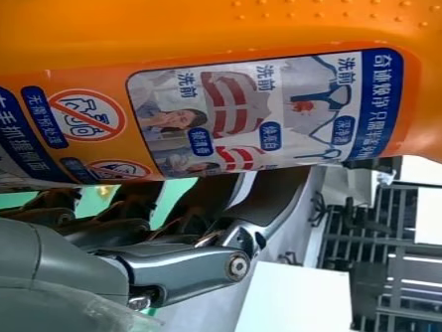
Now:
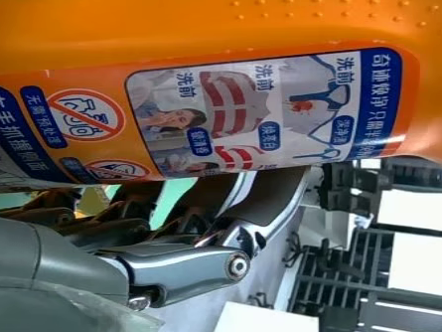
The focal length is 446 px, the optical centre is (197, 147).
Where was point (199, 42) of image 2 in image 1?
moved
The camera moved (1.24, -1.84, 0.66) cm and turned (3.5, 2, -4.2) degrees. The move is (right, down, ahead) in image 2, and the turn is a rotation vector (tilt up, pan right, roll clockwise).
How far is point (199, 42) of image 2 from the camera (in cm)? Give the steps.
Same point in image 1: it moved, so can't triangulate
Estimated depth ≈ 9.8 cm
